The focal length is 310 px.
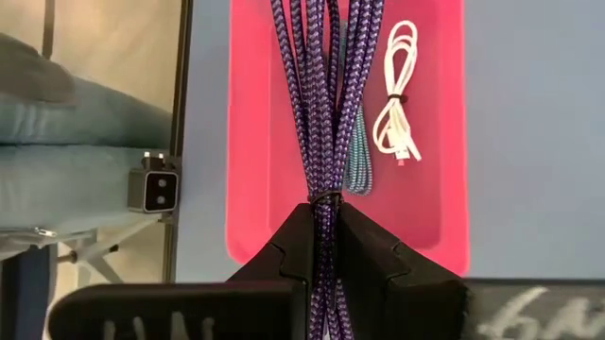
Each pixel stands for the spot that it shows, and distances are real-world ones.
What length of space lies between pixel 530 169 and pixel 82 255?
167.5cm

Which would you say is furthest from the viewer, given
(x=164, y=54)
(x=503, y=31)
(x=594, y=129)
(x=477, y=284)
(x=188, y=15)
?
(x=164, y=54)

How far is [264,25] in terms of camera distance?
0.314m

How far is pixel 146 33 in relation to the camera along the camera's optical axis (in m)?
1.482

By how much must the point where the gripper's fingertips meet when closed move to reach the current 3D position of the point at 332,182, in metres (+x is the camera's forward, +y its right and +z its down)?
(-0.013, -0.001, -0.014)

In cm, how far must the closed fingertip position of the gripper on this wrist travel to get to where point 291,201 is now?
20.4

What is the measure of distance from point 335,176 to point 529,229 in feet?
0.762

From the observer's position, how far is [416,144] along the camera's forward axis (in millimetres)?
275

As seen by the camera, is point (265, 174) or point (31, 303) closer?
point (265, 174)

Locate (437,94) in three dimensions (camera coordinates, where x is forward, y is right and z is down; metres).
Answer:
(0.271, 0.121, -0.064)

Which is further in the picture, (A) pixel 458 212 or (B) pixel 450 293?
(A) pixel 458 212

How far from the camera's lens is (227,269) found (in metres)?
0.332

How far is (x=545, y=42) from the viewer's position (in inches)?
9.70

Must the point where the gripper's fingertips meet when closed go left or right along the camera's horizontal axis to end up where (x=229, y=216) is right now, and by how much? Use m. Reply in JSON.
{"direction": "left", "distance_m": 0.071}

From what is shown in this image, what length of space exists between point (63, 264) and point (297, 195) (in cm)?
160.3

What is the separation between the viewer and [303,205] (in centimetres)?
10.2

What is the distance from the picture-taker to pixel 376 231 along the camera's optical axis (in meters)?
0.081

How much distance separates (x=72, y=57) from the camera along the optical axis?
1652 millimetres

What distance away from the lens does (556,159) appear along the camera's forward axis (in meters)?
0.240

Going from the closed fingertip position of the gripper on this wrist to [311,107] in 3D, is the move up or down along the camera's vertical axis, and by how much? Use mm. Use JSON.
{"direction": "up", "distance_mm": 37}

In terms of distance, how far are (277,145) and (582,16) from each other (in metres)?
0.276

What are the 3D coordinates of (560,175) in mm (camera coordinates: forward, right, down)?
(239, 204, 7)

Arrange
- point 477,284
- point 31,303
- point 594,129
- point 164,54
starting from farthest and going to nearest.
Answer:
point 164,54
point 31,303
point 594,129
point 477,284

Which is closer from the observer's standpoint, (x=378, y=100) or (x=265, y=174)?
(x=378, y=100)

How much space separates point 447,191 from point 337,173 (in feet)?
0.672

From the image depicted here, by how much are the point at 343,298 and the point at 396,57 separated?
0.244 m

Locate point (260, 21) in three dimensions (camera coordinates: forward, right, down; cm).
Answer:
(30.6, -4.0, -14.6)
